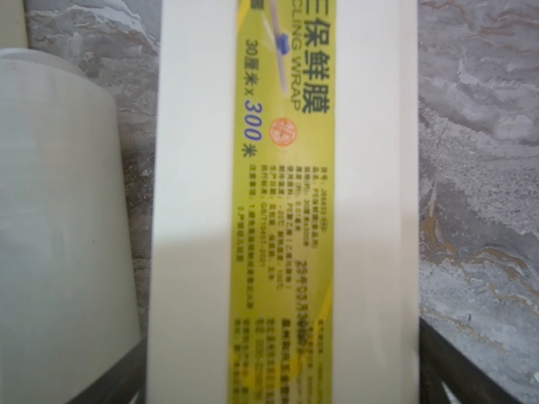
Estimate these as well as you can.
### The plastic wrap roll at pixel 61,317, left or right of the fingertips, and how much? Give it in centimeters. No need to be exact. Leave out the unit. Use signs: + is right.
-12

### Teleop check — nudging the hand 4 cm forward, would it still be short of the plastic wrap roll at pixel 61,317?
no

